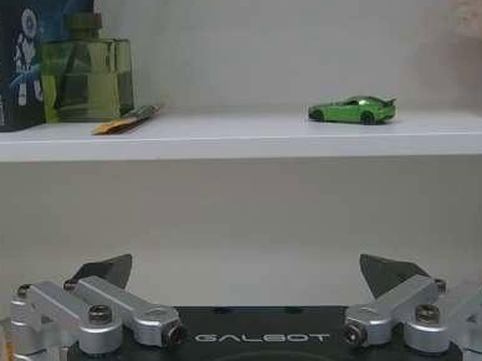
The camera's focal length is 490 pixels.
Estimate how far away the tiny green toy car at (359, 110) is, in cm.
45.0
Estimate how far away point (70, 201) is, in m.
0.69
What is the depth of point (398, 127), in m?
0.43
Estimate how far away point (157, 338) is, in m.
0.13
